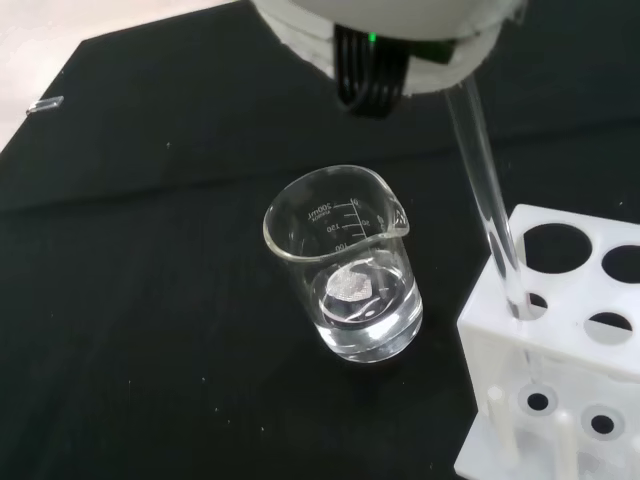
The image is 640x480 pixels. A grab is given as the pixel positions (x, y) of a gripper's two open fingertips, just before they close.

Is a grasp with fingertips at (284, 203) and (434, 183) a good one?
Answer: No

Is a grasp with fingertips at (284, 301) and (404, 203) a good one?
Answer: Yes

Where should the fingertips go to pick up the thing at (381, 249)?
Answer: [[263, 280], [420, 215]]

